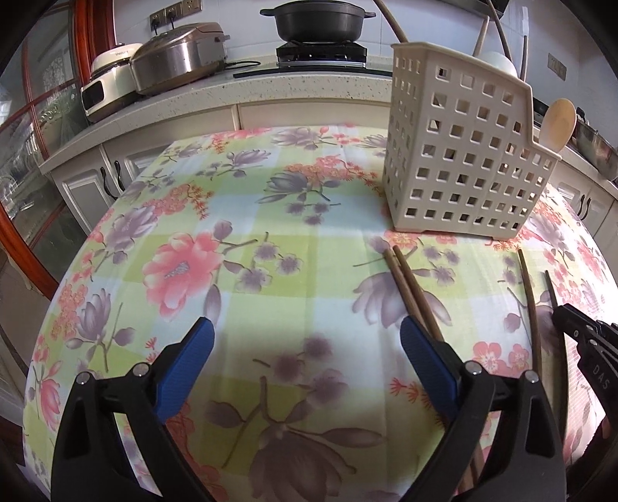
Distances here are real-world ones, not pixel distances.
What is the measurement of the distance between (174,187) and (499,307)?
364mm

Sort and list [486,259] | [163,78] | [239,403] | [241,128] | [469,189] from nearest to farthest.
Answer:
[239,403] < [469,189] < [486,259] < [241,128] < [163,78]

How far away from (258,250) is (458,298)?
0.16 meters

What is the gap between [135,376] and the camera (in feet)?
0.20

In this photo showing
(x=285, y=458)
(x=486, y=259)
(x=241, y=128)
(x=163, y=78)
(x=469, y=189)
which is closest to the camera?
(x=285, y=458)

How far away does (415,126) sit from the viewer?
12.3cm

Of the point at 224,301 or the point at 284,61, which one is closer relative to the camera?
the point at 224,301

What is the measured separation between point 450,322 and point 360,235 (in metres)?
0.10

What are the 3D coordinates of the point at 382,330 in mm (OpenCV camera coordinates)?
(46, 47, 136)

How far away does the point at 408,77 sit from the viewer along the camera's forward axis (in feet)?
0.39

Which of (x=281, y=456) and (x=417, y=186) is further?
(x=417, y=186)

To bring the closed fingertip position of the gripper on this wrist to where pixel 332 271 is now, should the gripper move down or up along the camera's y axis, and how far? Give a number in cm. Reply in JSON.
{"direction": "up", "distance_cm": 2.3}

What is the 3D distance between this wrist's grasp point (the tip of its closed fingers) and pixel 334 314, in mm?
23

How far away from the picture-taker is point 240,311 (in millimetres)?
148

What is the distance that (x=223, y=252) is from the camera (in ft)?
0.60

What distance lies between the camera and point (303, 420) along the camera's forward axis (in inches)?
4.07

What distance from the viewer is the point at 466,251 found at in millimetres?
176

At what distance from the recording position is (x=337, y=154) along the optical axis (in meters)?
0.29

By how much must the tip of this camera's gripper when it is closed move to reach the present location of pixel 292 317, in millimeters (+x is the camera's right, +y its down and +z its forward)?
(-9, 5, 14)

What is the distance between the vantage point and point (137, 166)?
43.8 centimetres

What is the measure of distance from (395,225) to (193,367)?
6.82 inches

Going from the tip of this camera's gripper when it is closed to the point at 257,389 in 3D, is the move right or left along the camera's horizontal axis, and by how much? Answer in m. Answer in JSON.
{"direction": "left", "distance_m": 0.028}

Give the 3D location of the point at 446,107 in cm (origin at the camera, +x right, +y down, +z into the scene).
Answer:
(8.3, -8.8, 10.6)

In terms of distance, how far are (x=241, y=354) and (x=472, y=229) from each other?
0.21m

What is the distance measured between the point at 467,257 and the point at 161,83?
0.76 metres

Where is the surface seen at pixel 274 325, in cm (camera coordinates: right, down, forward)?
(-2.1, 4.4, 14.2)
